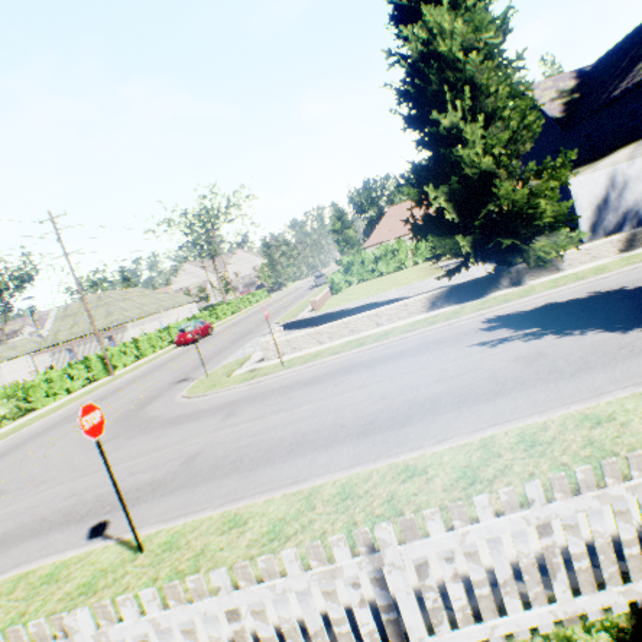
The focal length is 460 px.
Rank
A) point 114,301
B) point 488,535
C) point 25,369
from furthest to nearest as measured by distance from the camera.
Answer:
point 25,369, point 114,301, point 488,535

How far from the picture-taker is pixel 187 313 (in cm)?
7286

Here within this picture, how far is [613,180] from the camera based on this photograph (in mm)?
19832

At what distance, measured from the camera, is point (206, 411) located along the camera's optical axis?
14.9m

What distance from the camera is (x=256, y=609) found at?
3.76m

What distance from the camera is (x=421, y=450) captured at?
23.3ft

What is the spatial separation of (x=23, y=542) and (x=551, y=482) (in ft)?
32.3

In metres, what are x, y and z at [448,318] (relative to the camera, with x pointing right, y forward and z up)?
(4.52, 15.83, 0.09)

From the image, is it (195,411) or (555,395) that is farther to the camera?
(195,411)

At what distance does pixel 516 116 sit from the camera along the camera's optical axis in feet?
55.3

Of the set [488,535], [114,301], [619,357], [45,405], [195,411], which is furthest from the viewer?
[114,301]

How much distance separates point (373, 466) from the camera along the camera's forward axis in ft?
23.5

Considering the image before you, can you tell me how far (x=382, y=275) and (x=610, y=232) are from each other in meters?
29.5

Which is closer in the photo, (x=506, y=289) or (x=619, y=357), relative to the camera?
(x=619, y=357)

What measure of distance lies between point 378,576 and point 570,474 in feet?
9.59

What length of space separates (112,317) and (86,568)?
5538cm

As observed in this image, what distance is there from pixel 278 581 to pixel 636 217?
23200 millimetres

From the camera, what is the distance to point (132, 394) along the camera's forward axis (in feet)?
77.1

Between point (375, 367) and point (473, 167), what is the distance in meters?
8.87

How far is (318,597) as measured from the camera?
4821 mm

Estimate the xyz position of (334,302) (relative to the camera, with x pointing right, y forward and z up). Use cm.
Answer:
(119, 3606, 145)

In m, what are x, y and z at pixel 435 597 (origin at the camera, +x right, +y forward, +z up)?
(0.90, 3.57, -2.14)

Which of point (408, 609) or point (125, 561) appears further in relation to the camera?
point (125, 561)
